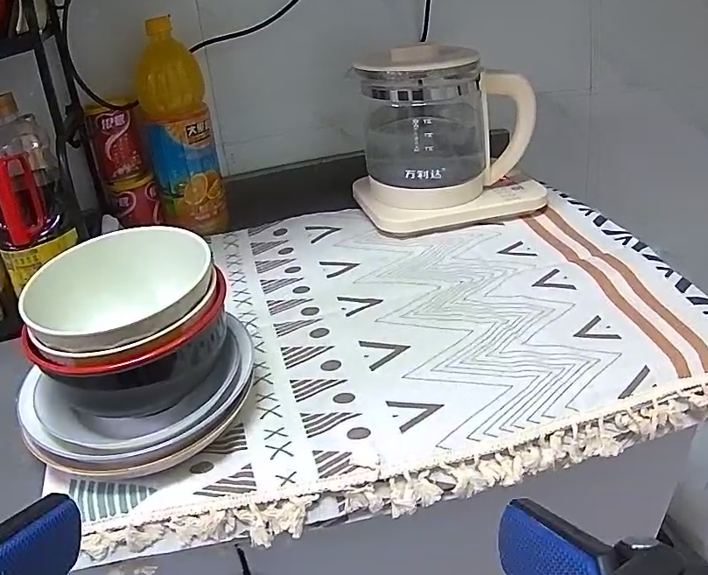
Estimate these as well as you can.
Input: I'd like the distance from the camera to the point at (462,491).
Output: Roughly 0.457 m.
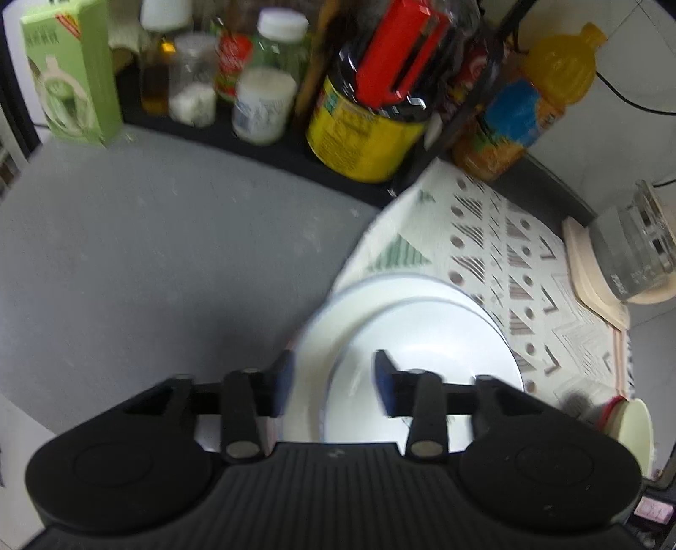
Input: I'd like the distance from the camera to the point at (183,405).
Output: Roughly 0.075 m.
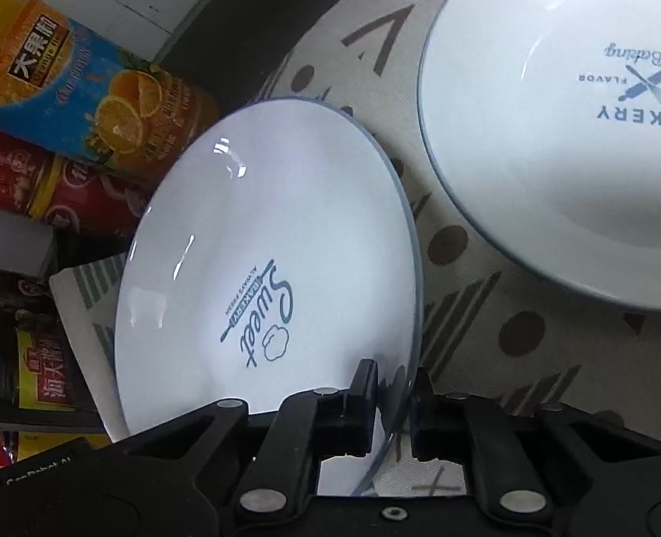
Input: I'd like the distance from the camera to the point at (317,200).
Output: Roughly 0.177 m.
